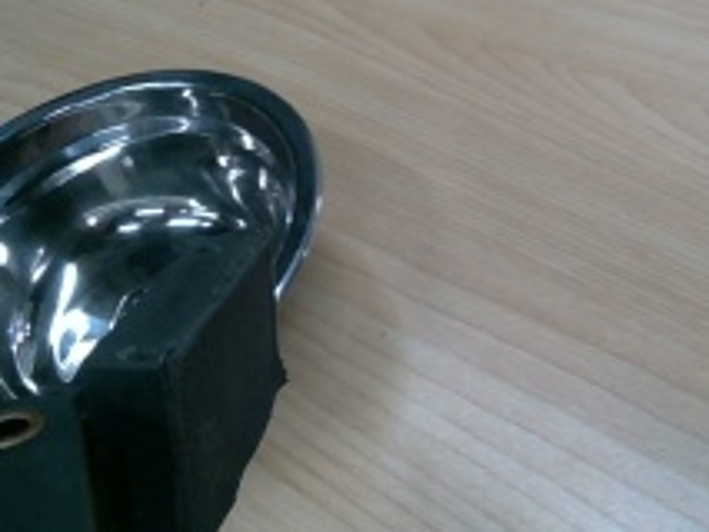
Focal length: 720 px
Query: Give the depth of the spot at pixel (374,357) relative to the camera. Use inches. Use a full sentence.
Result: Relative to the camera, the spot at pixel (374,357) sits at a depth of 8.3 inches.
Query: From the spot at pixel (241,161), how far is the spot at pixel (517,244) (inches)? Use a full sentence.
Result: The distance separating the spot at pixel (241,161) and the spot at pixel (517,244) is roughly 3.6 inches.
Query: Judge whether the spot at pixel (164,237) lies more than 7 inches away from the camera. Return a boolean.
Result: true
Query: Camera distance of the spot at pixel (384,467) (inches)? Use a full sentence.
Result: The z-distance from the camera to the spot at pixel (384,467) is 7.5 inches.
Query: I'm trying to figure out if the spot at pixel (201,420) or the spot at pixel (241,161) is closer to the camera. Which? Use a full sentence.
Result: Between the spot at pixel (241,161) and the spot at pixel (201,420), the nearer to the camera turns out to be the spot at pixel (201,420).
